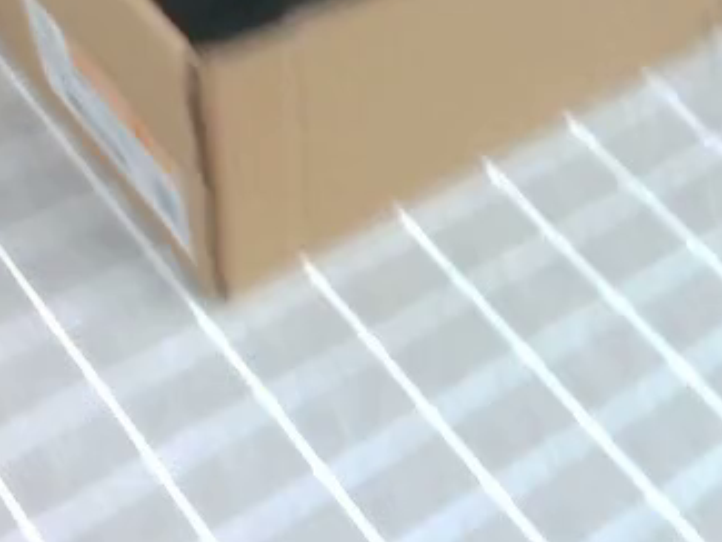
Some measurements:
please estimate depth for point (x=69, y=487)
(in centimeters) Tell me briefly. Roughly 45.8 cm.
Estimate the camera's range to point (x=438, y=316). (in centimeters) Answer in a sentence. It's roughly 49.7 cm from the lens.
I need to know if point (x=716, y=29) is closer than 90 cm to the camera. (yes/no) Yes
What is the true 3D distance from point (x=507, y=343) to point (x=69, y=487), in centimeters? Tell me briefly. Just about 16.2 cm.
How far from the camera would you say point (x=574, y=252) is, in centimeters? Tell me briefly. Maybe 51.6 cm.
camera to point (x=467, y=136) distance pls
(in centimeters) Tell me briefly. 51.8 cm from the camera.
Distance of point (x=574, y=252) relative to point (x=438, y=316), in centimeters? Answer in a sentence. That's roughly 6.2 cm.
